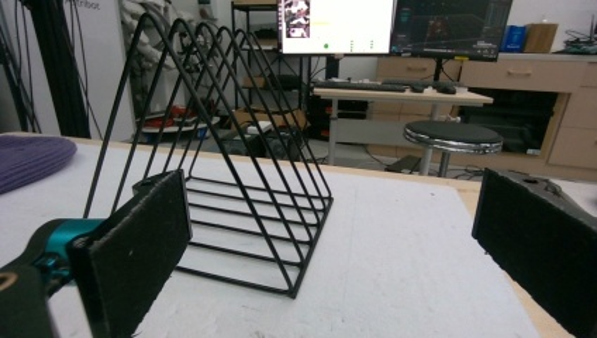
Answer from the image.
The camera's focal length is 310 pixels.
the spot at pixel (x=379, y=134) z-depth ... 183 cm
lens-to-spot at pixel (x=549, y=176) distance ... 217 cm
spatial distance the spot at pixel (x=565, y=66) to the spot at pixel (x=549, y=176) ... 75 cm
